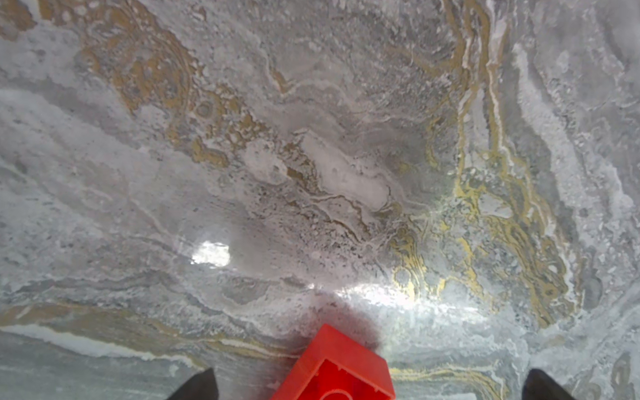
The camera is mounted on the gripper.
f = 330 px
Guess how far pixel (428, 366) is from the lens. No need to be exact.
14 cm.
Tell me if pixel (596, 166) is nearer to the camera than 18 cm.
Yes.
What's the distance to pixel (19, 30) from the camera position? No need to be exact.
12 cm.
